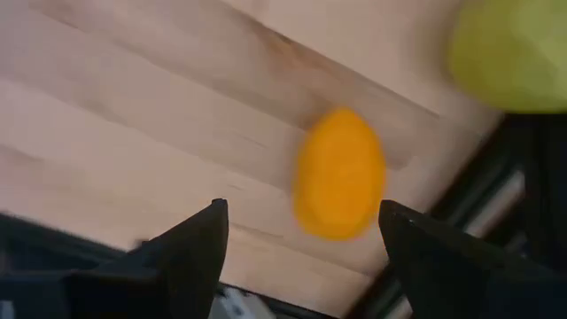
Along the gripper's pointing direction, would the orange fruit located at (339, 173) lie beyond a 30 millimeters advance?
yes

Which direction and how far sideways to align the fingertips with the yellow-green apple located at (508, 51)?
81 millimeters to the right

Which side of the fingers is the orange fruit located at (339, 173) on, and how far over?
21 millimeters to the right

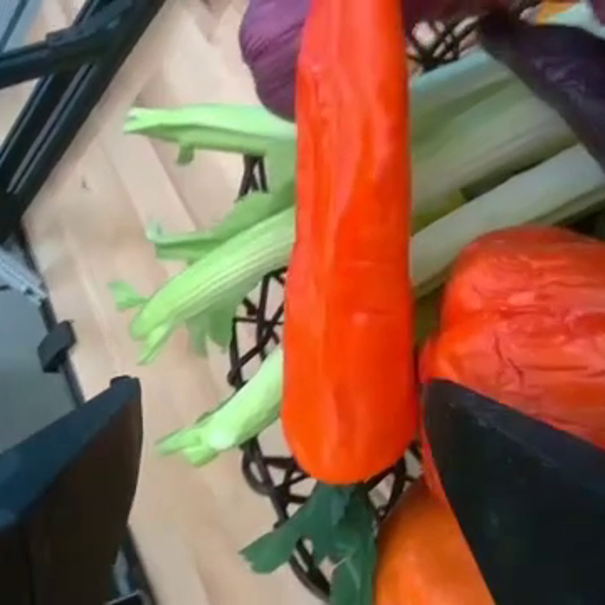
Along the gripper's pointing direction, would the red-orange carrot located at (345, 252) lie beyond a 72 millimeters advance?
no

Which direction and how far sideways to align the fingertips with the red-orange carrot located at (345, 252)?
16 millimeters to the right

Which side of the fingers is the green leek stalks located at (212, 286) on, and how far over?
20 millimeters to the left

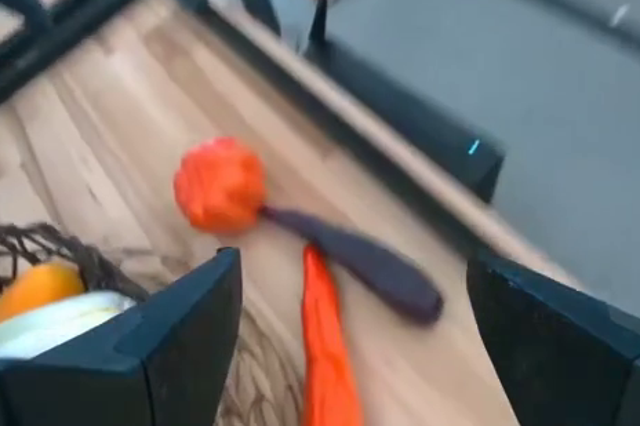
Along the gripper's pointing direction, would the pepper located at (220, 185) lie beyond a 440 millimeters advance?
no

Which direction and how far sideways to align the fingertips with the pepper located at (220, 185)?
89 millimeters to the left

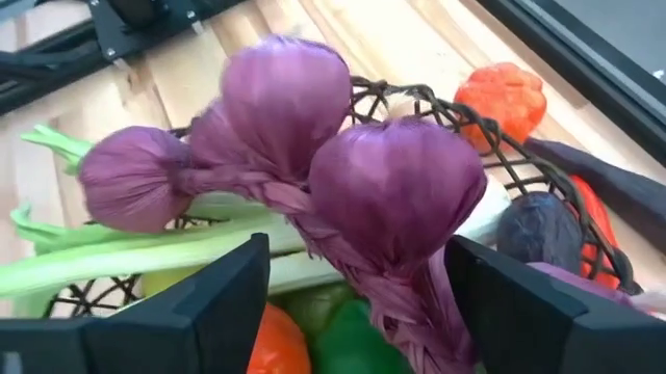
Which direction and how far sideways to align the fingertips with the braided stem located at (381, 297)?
6 millimeters to the right

